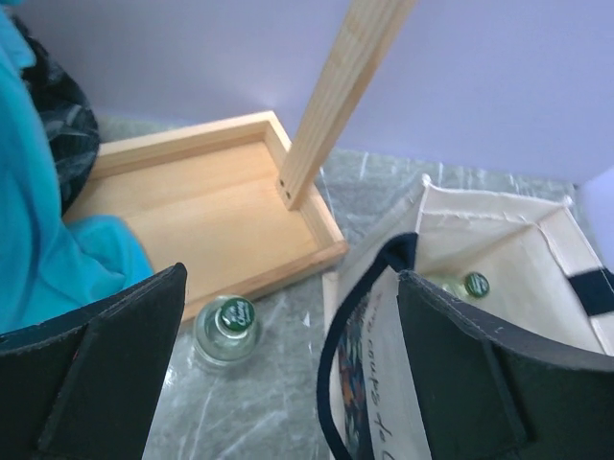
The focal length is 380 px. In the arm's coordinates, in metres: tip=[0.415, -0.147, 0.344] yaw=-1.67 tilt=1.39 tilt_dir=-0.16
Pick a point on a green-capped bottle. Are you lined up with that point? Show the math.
Green-capped bottle: at (226, 328)
Spot straight below the gripper: (222, 363)
Error right in the picture ≈ -0.005 m
Error up in the picture ≈ 0.019 m
Picture right, in the arm's axes = (cos(yaw), sin(yaw)) = (cos(-1.67), sin(-1.67)) = (-0.099, -0.995)
Picture up, in the arm's axes = (-sin(yaw), cos(yaw)) = (0.995, -0.099)
Move = error right * picture right + error up * picture up = -0.005 * (-0.099, -0.995) + 0.019 * (0.995, -0.099) = (0.019, 0.003) m
Goal = tip + move = (0.415, -0.147) + (0.019, 0.003) = (0.434, -0.144) m
Distance to move = sqrt(0.019^2 + 0.003^2) = 0.019 m
Lined up (within 0.02 m)? 0.019 < 0.02, so yes
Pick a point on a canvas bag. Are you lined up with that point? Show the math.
Canvas bag: at (551, 285)
Spot straight below the gripper: (222, 363)
Error right in the picture ≈ 0.274 m
Error up in the picture ≈ 0.065 m
Picture right, in the arm's axes = (cos(yaw), sin(yaw)) = (cos(-1.67), sin(-1.67)) = (-0.099, -0.995)
Picture up, in the arm's axes = (-sin(yaw), cos(yaw)) = (0.995, -0.099)
Move = error right * picture right + error up * picture up = 0.274 * (-0.099, -0.995) + 0.065 * (0.995, -0.099) = (0.038, -0.279) m
Goal = tip + move = (0.415, -0.147) + (0.038, -0.279) = (0.453, -0.426) m
Distance to move = sqrt(0.038^2 + (-0.279)^2) = 0.282 m
Lined up (within 0.02 m)? 0.282 >= 0.02, so no
